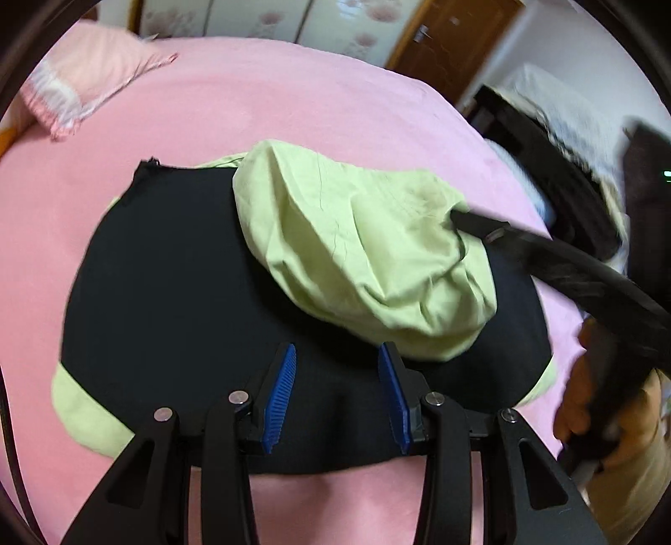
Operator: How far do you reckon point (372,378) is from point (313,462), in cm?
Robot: I get 7.5 cm.
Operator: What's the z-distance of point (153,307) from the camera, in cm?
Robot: Roughly 14.1 cm from the viewpoint.
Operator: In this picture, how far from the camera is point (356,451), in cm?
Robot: The camera is 14.9 cm from point (356,451).
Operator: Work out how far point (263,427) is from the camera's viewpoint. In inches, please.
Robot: 2.6 in.
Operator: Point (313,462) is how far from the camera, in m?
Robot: Point (313,462) sits about 0.136 m away.
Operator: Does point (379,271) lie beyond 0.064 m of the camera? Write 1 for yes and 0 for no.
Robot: 1
